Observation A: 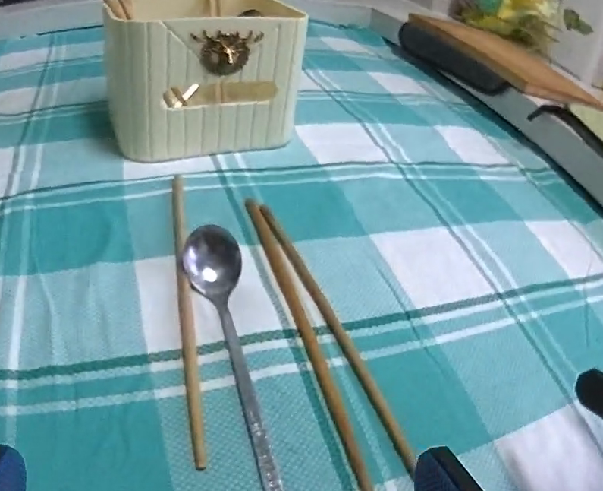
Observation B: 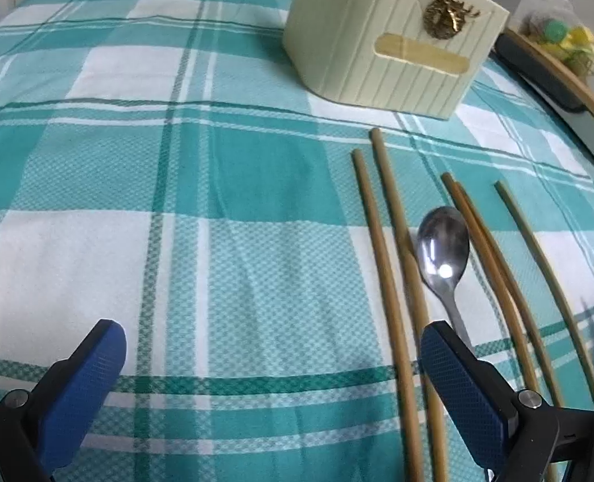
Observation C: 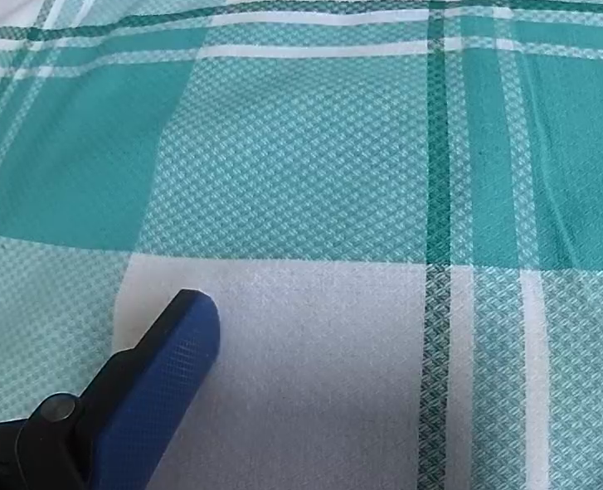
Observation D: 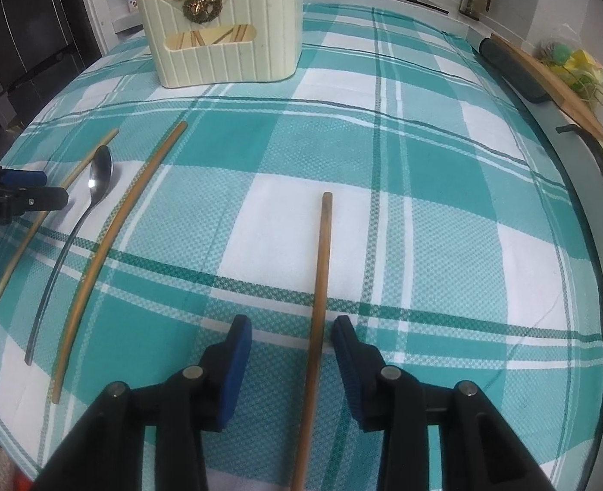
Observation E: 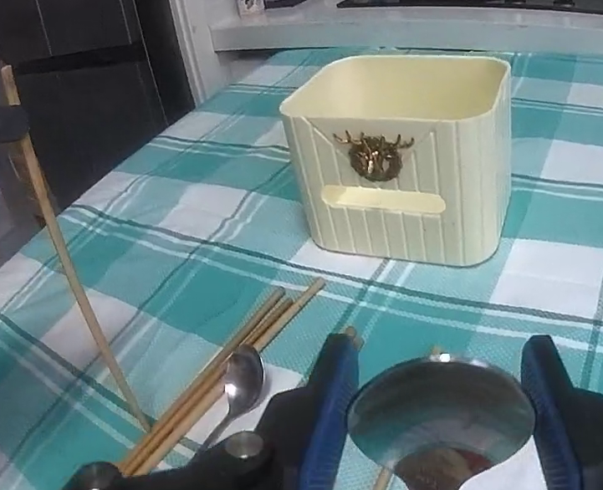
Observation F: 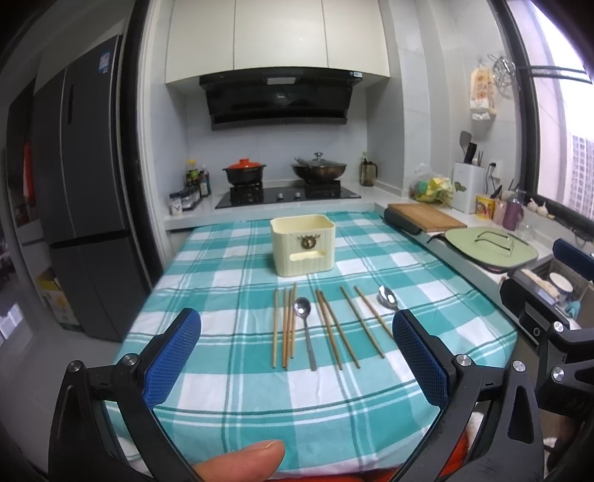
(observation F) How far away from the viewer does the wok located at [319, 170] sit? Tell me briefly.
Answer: Approximately 45 inches.
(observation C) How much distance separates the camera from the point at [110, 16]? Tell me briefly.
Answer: 7 inches from the camera.
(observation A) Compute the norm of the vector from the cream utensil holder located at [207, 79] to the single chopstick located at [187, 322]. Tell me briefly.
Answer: I get 8 inches.
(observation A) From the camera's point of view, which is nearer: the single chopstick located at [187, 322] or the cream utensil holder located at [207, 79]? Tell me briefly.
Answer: Going with the single chopstick.
